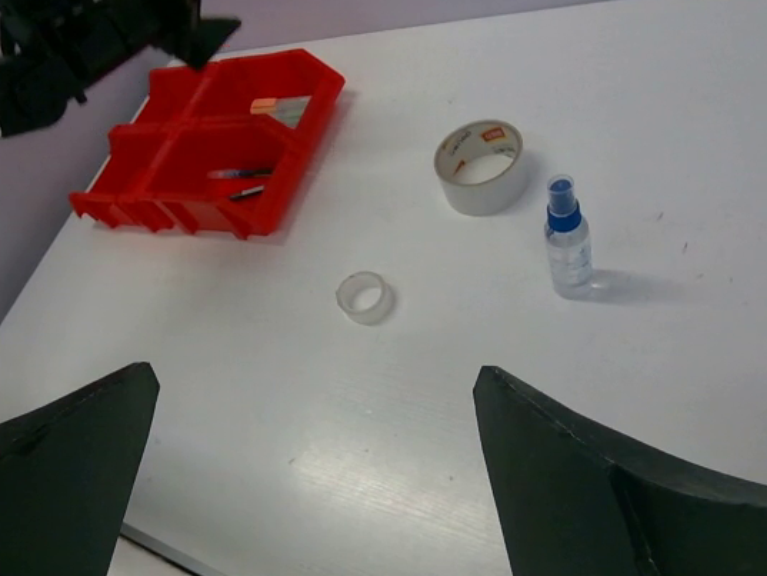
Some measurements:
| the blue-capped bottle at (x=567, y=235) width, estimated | 3.1 centimeters |
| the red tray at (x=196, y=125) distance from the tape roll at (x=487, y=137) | 36.1 centimeters |
